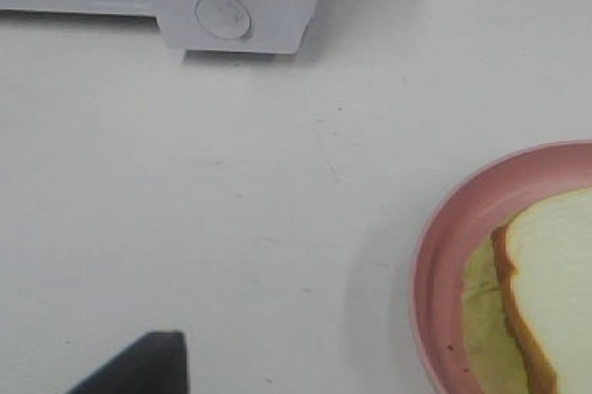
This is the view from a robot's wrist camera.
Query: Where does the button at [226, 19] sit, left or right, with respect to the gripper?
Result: left
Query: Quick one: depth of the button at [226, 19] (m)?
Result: 0.515
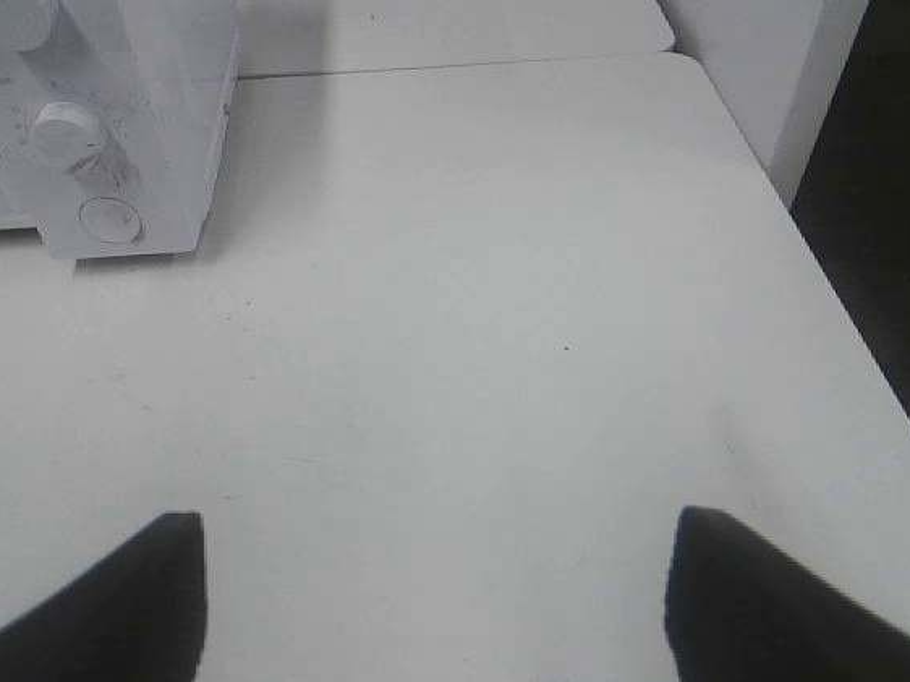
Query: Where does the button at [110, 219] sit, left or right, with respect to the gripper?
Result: left
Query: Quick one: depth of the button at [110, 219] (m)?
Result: 0.498
